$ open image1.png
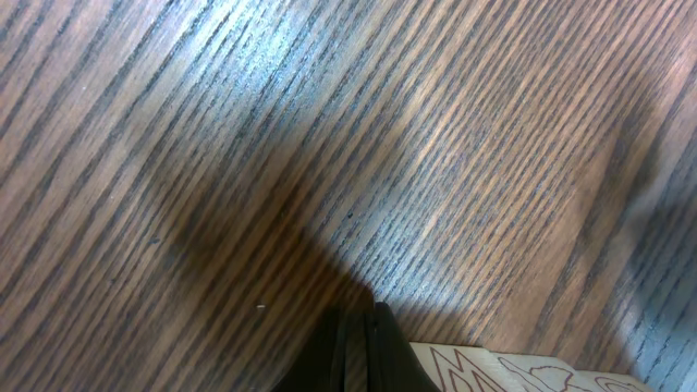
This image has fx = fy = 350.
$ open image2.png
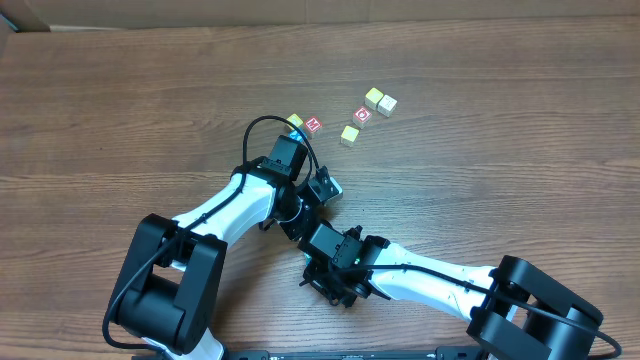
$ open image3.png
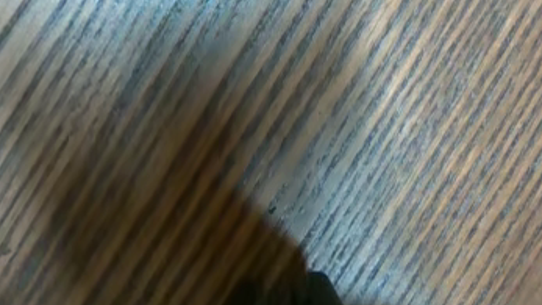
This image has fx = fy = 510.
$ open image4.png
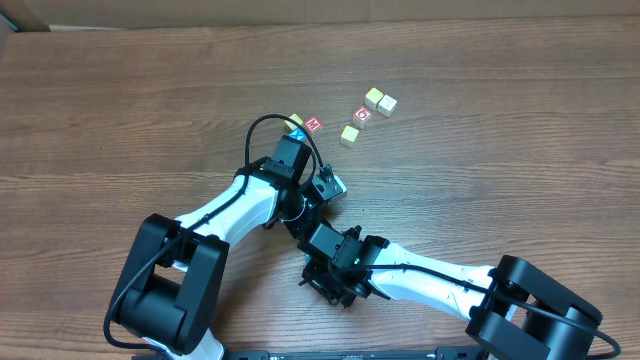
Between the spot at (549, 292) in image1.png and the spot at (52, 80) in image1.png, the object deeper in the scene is the spot at (549, 292) in image1.png.
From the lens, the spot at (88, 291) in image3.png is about 9.3 cm away.
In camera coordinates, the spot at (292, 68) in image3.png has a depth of 9.1 cm.
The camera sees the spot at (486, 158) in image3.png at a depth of 10.1 cm.
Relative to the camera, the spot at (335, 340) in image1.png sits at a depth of 7.6 cm.
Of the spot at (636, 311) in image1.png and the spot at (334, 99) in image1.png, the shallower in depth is the spot at (334, 99) in image1.png.
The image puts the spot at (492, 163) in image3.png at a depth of 10.1 cm.
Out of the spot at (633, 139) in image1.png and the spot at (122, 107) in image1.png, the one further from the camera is the spot at (633, 139) in image1.png.
